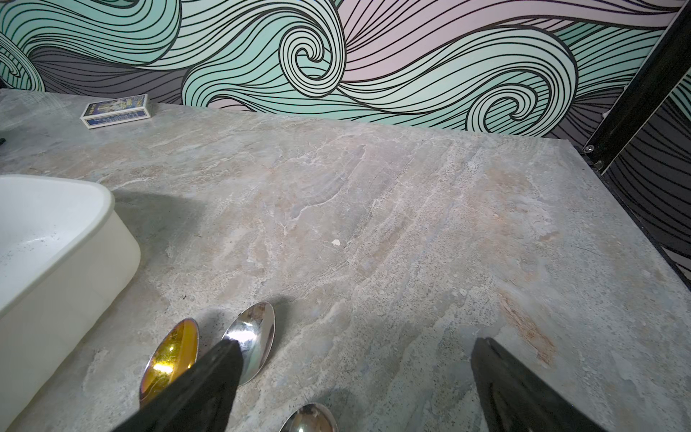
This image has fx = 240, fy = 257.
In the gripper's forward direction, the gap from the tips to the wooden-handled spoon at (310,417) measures 14 mm.
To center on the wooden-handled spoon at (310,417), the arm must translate left.
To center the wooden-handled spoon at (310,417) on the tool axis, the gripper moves 23 mm left and 75 mm down.
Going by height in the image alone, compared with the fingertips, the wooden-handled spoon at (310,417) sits lower.
